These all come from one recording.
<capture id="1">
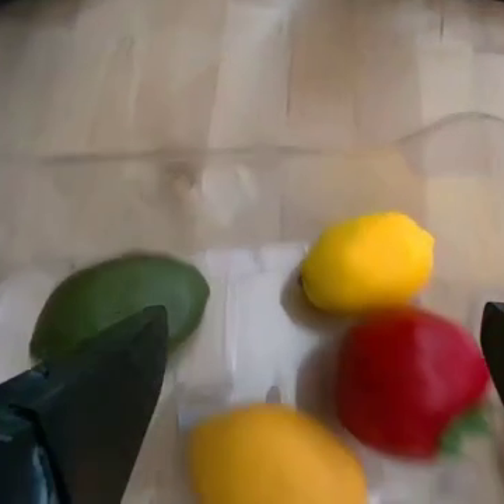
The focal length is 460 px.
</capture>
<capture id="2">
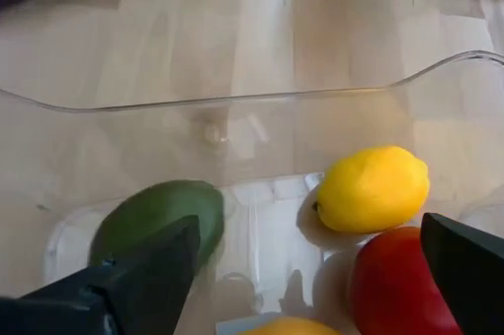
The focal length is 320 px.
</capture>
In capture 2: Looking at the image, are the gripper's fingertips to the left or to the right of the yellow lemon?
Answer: left
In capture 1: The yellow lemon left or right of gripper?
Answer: right
